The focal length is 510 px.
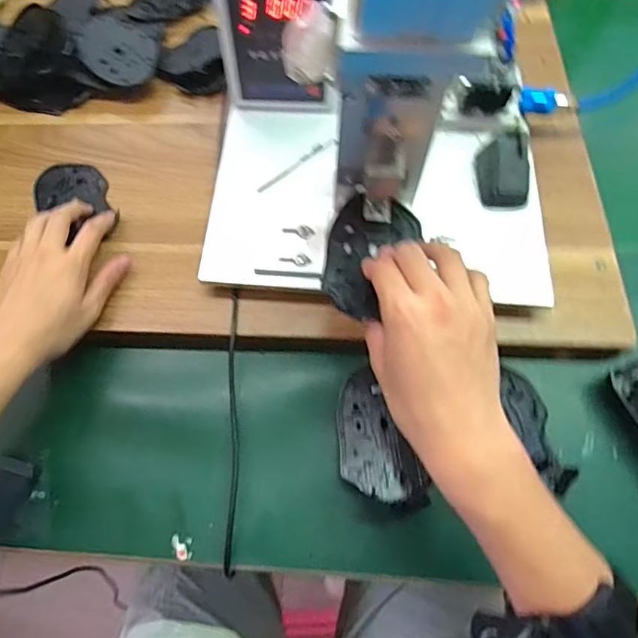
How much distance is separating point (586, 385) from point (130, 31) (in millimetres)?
596

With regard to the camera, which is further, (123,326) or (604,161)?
(604,161)

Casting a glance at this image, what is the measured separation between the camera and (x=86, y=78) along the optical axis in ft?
1.796

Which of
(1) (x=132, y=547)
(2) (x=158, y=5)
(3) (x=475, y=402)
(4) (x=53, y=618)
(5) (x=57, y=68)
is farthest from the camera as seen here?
(4) (x=53, y=618)

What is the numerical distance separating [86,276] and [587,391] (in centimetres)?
44.6

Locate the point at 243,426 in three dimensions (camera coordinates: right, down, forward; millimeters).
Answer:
(-68, 94, 457)

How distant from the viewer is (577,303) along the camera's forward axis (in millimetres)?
460

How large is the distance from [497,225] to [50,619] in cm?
115.3

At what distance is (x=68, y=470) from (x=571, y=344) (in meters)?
0.441

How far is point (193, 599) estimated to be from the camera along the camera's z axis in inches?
20.59

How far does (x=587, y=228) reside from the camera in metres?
0.492

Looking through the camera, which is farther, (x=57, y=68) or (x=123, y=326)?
(x=57, y=68)

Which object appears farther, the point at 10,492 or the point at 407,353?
the point at 10,492

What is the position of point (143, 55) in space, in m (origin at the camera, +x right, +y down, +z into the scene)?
(-0.199, -0.299, 0.543)

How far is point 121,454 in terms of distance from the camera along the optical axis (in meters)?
0.437

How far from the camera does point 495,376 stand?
0.337m

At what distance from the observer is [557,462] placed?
0.427 meters

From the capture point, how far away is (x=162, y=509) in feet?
1.396

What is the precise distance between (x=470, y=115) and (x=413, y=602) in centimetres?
47.5

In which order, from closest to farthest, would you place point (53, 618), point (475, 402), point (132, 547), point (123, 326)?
point (475, 402) → point (132, 547) → point (123, 326) → point (53, 618)

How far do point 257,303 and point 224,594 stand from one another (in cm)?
30.4

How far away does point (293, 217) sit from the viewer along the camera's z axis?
463 mm

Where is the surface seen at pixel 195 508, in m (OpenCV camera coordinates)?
(-0.103, 0.156, 0.429)
